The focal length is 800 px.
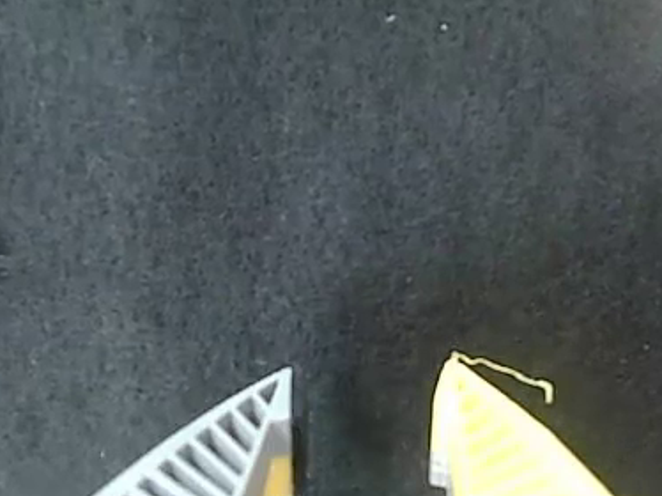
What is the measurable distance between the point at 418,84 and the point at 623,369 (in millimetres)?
54

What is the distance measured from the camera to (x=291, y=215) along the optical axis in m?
0.129

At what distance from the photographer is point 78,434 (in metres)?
0.138

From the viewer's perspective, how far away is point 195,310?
133 mm

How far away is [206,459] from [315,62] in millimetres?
62

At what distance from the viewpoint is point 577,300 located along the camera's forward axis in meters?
0.123

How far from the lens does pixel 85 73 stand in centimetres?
13.1

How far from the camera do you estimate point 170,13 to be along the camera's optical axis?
0.421 feet

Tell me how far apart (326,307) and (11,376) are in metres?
0.057

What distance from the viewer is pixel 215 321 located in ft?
0.434

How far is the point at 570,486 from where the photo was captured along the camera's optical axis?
0.088 metres

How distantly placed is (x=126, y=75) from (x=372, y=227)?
0.046m

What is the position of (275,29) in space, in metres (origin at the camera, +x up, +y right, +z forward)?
(0.034, -0.009, 0.126)

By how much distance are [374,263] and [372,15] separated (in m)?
0.038

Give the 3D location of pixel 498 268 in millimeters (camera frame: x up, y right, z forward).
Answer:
(-3, 26, 125)

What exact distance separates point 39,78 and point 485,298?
8.0cm

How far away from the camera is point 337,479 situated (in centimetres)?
13.2

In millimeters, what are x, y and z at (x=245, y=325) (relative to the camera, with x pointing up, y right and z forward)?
(-13, -14, 132)
